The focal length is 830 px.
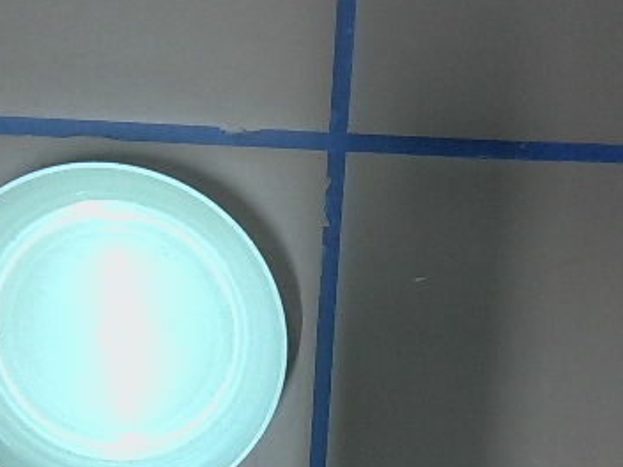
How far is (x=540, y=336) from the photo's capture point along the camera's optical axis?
18.39 inches

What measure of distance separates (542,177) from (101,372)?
26.7 cm

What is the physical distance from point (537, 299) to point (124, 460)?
0.253m

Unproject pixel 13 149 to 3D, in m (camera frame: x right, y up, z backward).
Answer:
(-0.161, 0.045, -0.450)

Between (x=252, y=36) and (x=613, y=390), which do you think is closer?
(x=252, y=36)

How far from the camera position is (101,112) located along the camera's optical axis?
447mm

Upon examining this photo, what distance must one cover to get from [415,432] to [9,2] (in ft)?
1.059

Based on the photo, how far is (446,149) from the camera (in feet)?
1.478

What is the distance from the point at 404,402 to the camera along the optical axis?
1.553ft

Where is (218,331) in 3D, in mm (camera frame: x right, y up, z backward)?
(-52, -55, -459)

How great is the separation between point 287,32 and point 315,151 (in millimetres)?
63

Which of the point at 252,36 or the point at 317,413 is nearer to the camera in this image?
the point at 252,36

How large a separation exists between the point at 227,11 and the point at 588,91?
0.636 ft

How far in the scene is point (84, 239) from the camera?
0.452 m

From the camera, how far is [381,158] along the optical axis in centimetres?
45.1

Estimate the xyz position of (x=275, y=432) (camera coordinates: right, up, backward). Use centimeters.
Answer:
(-2.1, -11.6, -47.7)

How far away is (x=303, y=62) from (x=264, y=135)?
43 mm

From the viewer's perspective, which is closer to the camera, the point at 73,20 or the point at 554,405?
the point at 73,20

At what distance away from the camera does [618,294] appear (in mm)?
463

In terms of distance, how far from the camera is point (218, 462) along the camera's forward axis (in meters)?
0.459

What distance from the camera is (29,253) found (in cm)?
45.2
